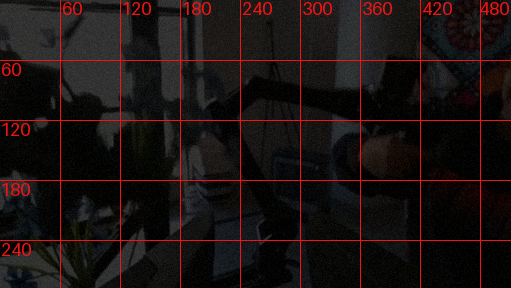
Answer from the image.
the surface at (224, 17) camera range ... 3.34 metres
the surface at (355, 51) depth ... 3.10 metres
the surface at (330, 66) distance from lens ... 3.64 metres
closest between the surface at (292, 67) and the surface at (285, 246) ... the surface at (285, 246)
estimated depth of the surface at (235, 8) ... 3.36 metres
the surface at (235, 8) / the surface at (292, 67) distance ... 0.75 metres
